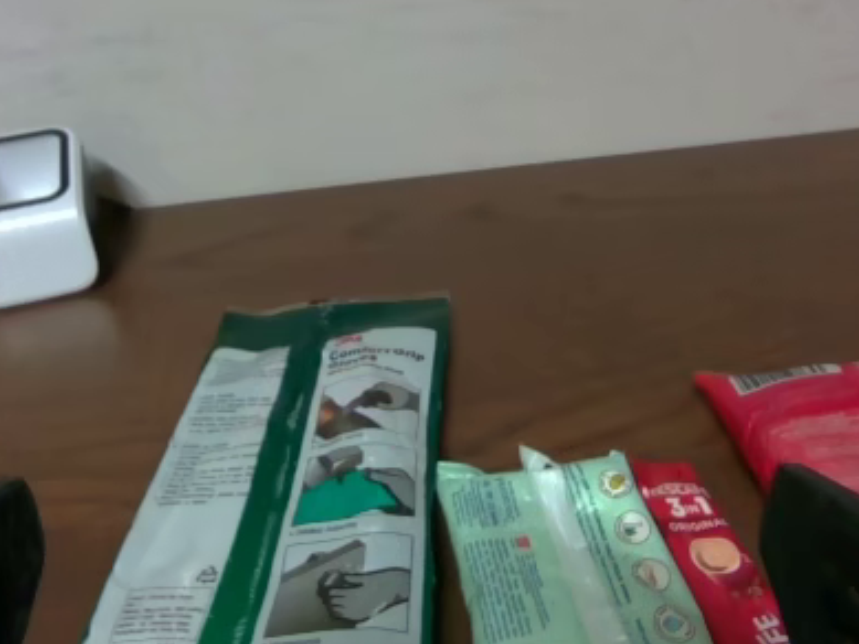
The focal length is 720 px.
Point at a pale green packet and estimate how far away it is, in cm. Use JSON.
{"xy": [584, 609], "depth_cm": 24.0}
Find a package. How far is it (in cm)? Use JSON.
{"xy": [270, 578], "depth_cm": 26.6}
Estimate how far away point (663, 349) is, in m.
0.390
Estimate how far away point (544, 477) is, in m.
0.287
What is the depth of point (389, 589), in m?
0.249
